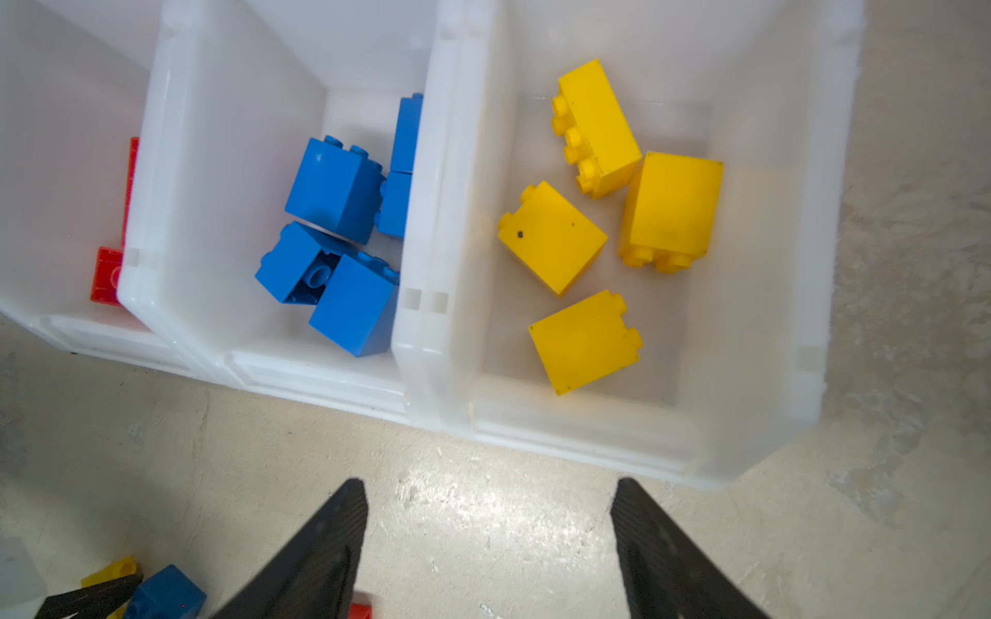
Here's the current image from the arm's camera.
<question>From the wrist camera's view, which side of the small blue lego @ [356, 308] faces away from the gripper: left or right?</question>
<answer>left</answer>
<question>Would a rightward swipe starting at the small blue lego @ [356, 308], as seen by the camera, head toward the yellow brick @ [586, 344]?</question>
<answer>yes</answer>
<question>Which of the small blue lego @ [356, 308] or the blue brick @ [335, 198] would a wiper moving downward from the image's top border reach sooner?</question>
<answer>the blue brick</answer>
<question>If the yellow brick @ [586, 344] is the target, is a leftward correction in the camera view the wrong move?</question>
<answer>yes</answer>
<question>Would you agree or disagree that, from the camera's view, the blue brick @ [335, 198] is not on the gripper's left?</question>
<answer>disagree</answer>
